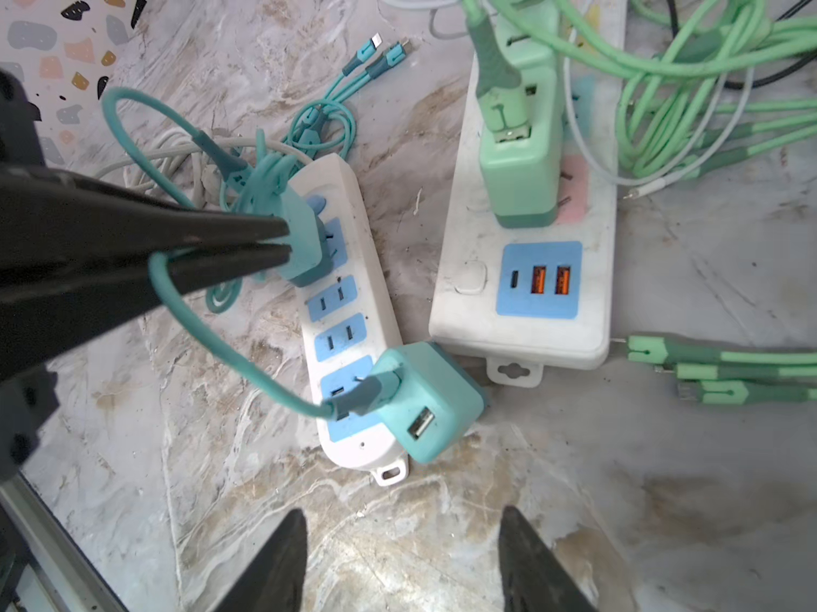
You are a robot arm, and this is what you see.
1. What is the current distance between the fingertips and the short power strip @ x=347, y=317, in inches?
Around 4.9 inches.
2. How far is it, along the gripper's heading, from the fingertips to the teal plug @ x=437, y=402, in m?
Around 0.044 metres.
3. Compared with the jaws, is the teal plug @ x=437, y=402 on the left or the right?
Right.
